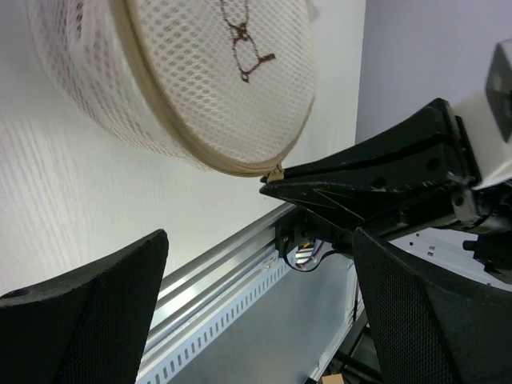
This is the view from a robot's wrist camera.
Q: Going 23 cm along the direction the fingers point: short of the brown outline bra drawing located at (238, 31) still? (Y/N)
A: N.
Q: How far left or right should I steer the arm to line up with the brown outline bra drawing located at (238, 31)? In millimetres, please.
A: Close to 11 mm left.
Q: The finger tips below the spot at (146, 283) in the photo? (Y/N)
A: N.
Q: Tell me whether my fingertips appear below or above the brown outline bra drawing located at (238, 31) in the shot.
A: In the shot, the fingertips are below the brown outline bra drawing located at (238, 31).
